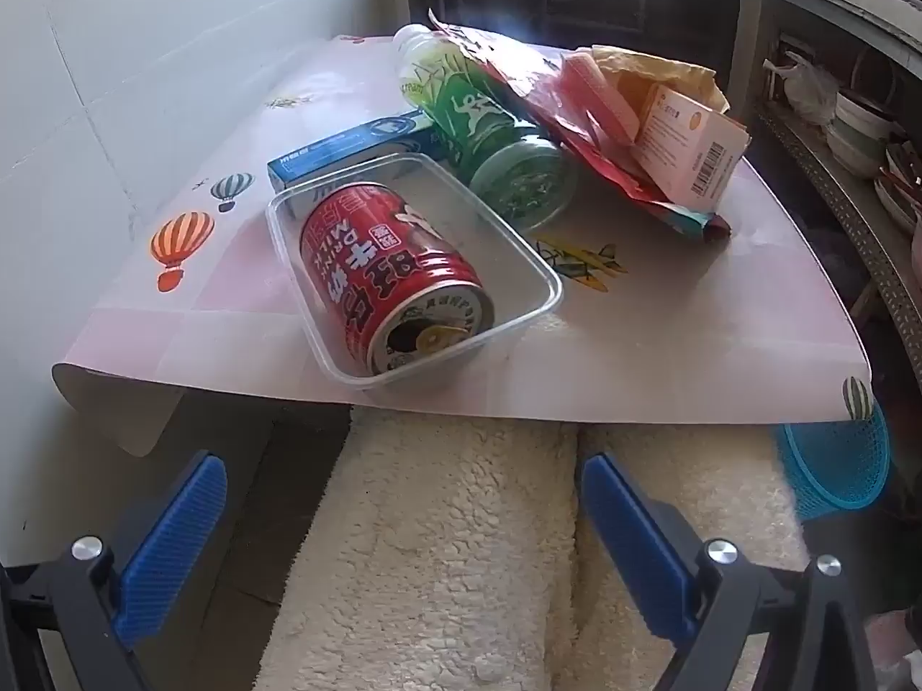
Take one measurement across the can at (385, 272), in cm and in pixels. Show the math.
Actual size ≈ 5.7 cm
Edge pixels: (327, 303), (446, 241)
Apparent size = √((446 − 327)² + (303 − 241)²) = 134 px
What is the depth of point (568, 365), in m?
0.210
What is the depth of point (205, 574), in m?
0.604
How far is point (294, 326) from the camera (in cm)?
24.9
